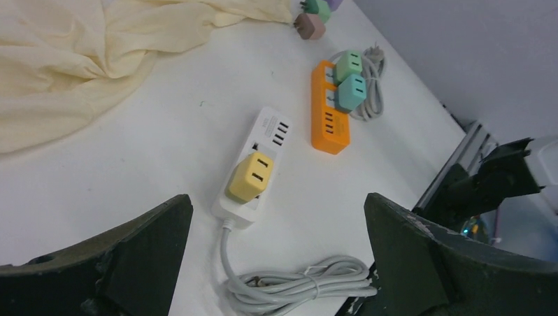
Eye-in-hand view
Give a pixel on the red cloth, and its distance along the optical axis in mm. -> I can't spot any red cloth.
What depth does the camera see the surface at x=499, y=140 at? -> 715 mm or so.
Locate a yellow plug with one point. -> x=252, y=176
